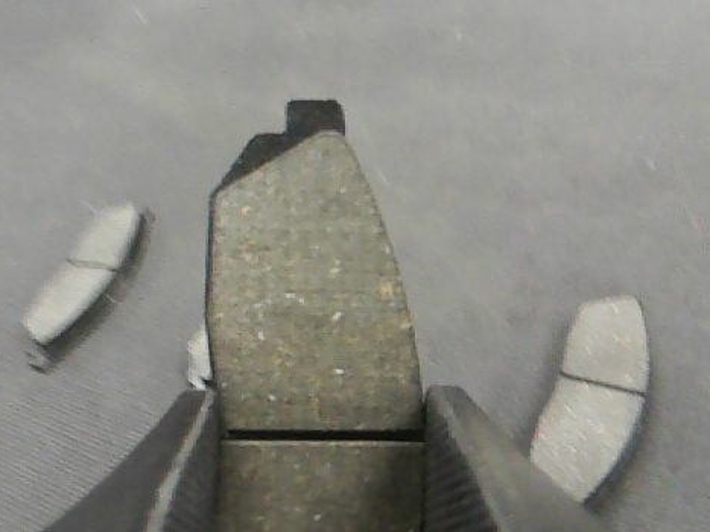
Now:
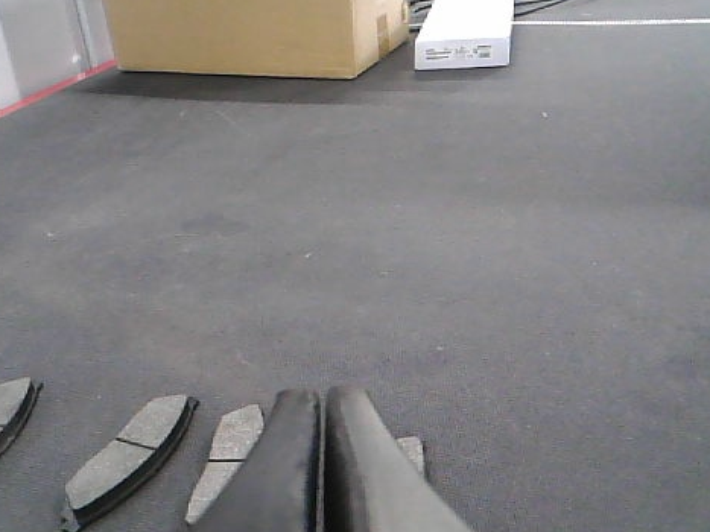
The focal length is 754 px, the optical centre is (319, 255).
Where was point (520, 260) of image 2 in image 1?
out of view
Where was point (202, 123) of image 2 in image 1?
out of view
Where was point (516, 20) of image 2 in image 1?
out of view
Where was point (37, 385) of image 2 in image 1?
[147, 216]
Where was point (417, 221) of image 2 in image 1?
out of view
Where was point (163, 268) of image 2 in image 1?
[278, 58]
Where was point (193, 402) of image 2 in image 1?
hidden
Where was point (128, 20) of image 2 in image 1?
out of view
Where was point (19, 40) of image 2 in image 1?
out of view
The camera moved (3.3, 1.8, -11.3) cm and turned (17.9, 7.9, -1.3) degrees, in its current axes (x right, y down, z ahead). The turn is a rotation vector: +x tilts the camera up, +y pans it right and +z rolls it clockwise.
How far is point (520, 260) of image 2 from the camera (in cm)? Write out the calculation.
Match in image 1: out of view, so can't triangulate
Depth by eye ≈ 61.9 cm
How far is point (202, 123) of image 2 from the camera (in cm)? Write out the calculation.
Match in image 1: out of view, so can't triangulate
Depth by eye ≈ 102.6 cm
